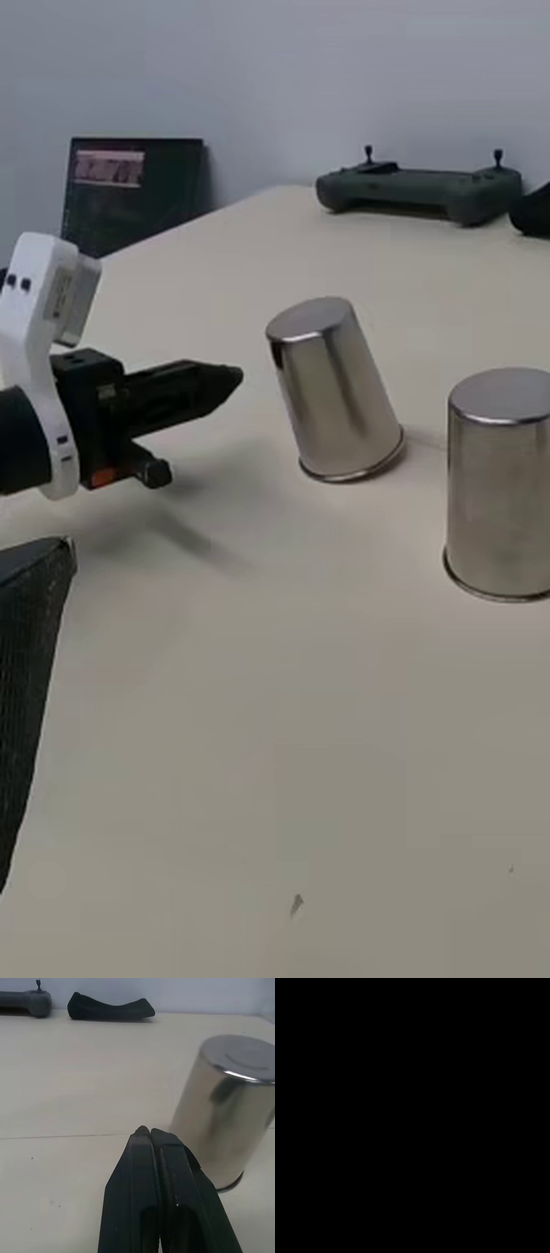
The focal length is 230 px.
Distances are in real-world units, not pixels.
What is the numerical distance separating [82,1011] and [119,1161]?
1.316 feet

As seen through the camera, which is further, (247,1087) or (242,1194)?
(242,1194)

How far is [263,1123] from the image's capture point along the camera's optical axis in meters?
0.12

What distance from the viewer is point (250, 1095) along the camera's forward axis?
0.10 metres

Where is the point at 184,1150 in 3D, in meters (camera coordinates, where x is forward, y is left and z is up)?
(0.074, -0.015, -0.011)

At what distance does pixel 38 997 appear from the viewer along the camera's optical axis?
388mm

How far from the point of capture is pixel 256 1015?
1.786 ft

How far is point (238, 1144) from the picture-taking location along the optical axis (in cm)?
12.3

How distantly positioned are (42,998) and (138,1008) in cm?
17.3

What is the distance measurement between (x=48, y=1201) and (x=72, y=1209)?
1.6 centimetres

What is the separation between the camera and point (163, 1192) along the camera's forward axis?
61mm

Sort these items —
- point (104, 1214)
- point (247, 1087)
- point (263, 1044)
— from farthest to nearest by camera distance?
point (263, 1044), point (247, 1087), point (104, 1214)

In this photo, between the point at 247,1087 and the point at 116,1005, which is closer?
the point at 247,1087

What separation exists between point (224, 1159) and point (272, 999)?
0.55 meters

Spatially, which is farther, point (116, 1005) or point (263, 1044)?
point (116, 1005)

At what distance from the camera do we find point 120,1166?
0.230 ft

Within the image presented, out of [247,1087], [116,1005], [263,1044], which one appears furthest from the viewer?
[116,1005]

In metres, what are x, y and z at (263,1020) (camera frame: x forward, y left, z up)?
(0.516, -0.286, 0.216)

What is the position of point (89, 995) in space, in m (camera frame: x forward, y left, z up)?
(0.456, 0.097, 0.246)

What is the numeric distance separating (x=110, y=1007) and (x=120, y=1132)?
0.33 meters

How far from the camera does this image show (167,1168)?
65 mm

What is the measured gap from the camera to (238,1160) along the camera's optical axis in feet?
0.44
